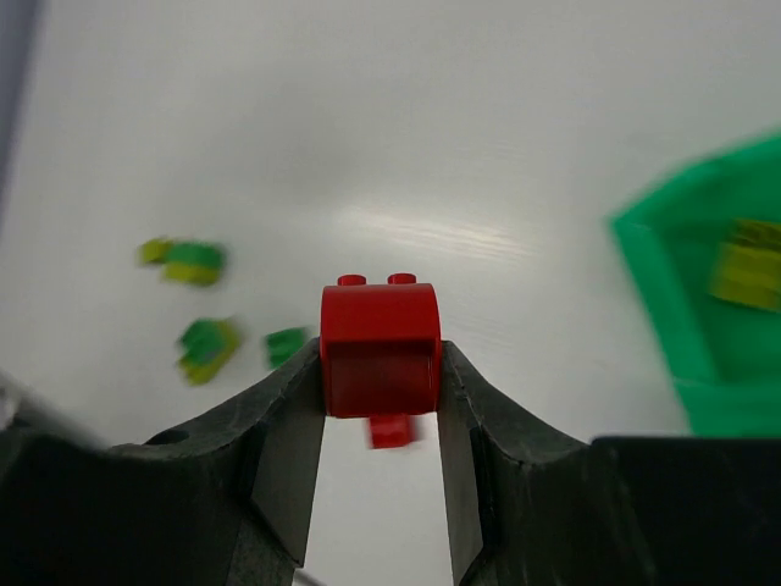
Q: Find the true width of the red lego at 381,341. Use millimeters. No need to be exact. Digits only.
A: 31
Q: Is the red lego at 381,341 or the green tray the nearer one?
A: red lego
